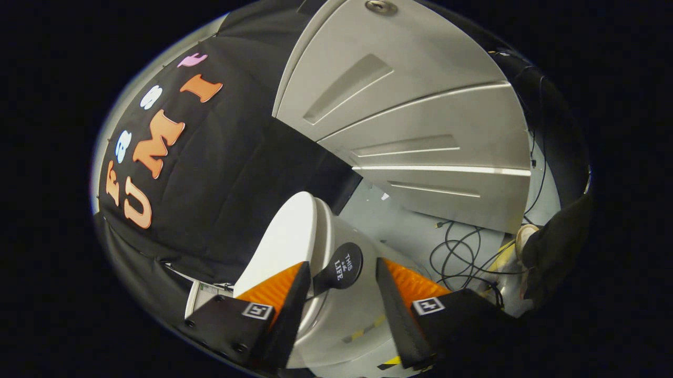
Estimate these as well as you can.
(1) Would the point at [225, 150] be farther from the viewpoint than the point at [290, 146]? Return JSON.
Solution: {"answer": false}
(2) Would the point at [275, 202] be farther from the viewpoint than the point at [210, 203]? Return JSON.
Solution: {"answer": true}
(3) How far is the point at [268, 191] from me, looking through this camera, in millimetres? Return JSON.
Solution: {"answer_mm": 1034}
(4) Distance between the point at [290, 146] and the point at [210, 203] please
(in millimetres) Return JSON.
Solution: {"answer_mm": 678}
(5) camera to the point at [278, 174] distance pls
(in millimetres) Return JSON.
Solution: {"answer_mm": 1033}
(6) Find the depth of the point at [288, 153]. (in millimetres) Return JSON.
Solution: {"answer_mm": 1020}
